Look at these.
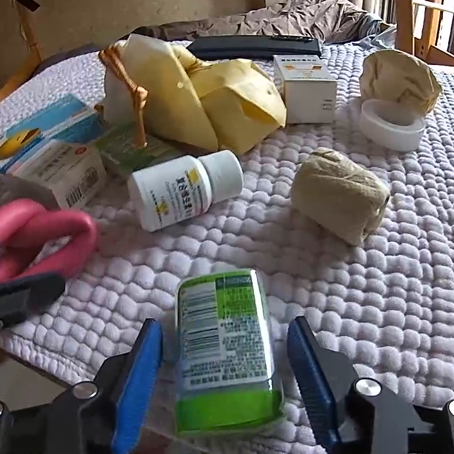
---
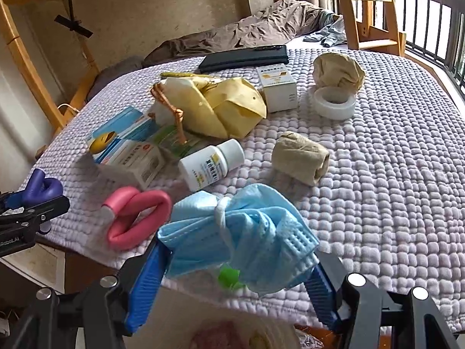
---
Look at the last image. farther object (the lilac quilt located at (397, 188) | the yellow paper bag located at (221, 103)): The yellow paper bag.
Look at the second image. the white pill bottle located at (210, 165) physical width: 3 cm.
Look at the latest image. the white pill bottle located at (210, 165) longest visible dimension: 6 cm.
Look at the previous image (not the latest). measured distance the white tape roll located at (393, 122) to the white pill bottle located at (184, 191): 16 cm.
